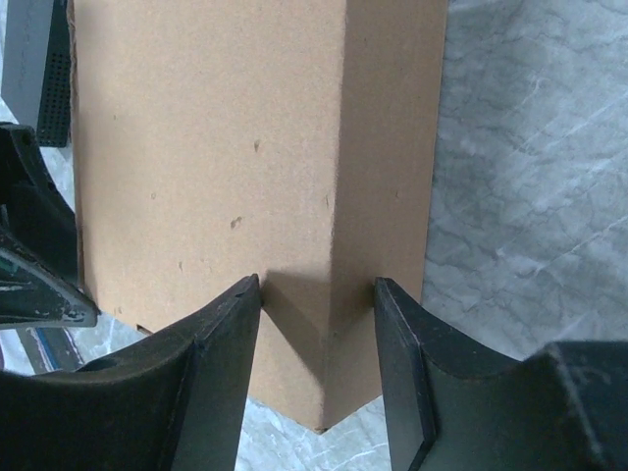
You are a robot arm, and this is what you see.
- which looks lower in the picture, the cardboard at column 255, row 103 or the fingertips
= the fingertips
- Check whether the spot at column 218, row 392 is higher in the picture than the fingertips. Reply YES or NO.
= NO
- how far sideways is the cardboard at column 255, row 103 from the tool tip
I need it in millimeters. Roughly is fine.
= left 21
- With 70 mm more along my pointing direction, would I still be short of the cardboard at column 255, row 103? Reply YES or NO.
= NO
